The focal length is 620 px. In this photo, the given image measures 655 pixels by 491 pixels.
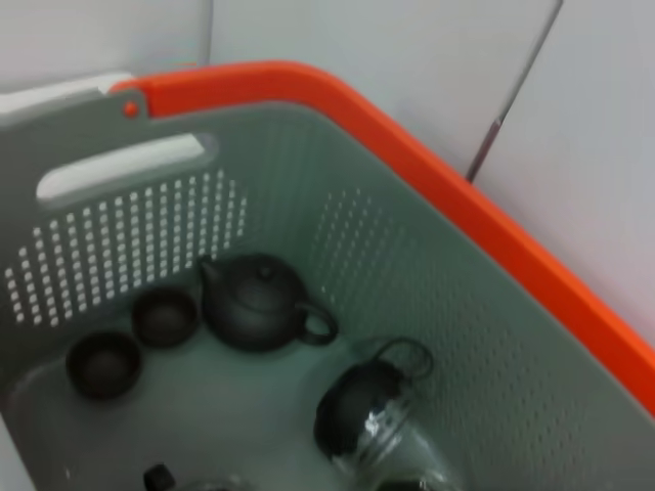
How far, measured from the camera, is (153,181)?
0.401 metres

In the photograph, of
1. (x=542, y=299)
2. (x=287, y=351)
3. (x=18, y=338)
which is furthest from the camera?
(x=287, y=351)

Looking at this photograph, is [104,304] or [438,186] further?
[104,304]

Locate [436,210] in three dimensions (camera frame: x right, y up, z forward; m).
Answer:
(0.065, 0.025, 0.392)

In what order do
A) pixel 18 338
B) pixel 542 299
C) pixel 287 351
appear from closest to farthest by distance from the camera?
pixel 542 299
pixel 18 338
pixel 287 351

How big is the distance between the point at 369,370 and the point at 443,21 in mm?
251

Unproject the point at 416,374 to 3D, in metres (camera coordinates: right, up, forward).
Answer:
(0.061, -0.094, 0.461)

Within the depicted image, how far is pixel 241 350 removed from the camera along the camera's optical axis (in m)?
0.478

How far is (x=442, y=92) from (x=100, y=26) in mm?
358

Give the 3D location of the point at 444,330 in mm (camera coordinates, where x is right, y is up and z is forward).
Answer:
(75, -56, 422)

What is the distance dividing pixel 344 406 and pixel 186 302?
144 millimetres

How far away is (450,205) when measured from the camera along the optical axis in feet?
1.256

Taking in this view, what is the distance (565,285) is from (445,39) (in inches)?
7.36

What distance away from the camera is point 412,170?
0.397m

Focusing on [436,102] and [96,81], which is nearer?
[436,102]

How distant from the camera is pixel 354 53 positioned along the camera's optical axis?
1.628 feet

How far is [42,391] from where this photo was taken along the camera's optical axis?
43.1cm

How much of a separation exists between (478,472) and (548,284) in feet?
0.546

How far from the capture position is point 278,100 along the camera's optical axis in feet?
1.385

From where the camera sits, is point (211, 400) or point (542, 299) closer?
point (542, 299)

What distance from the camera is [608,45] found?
0.339 metres

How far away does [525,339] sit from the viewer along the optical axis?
37.0 centimetres

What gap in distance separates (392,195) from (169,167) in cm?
14.8
